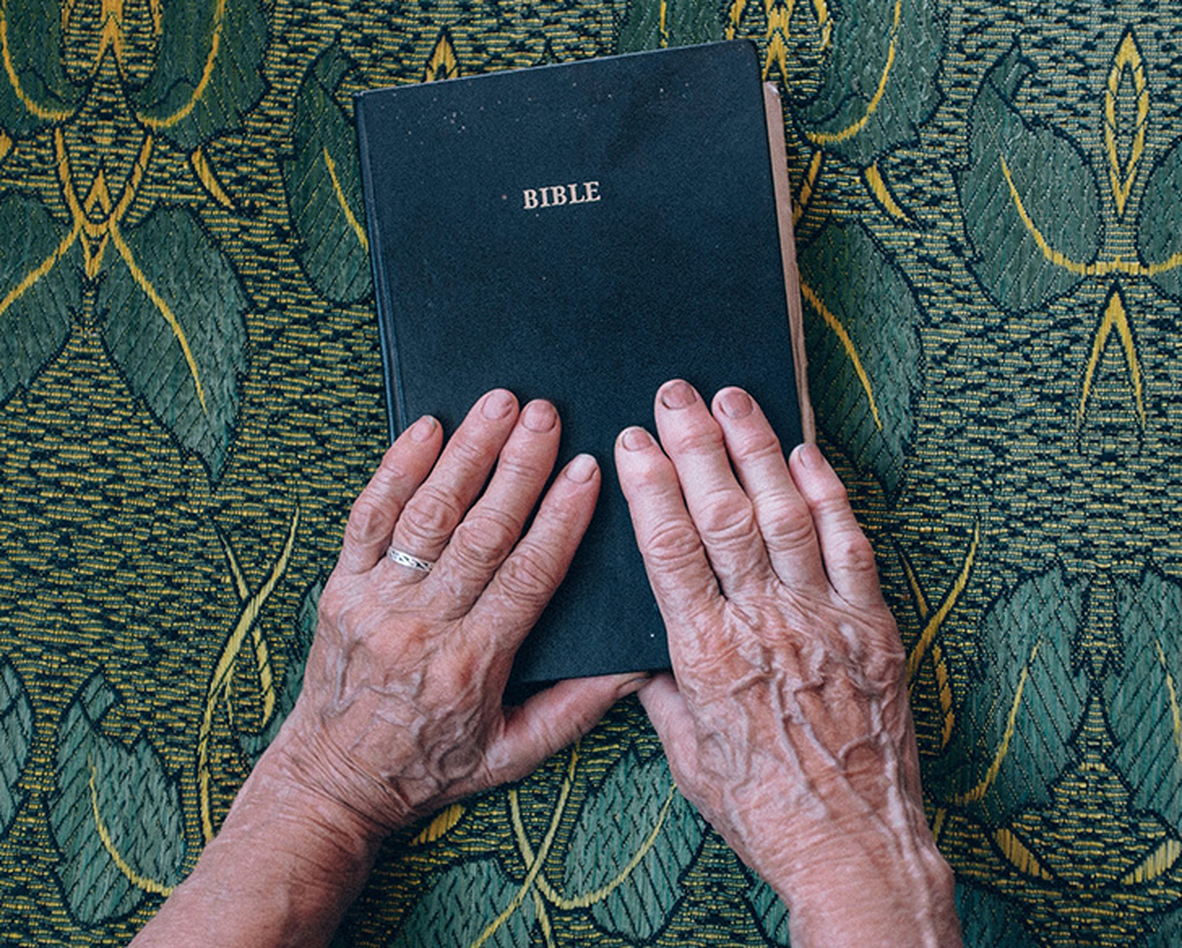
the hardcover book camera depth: 447 mm
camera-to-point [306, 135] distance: 492 mm
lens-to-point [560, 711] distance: 462 mm
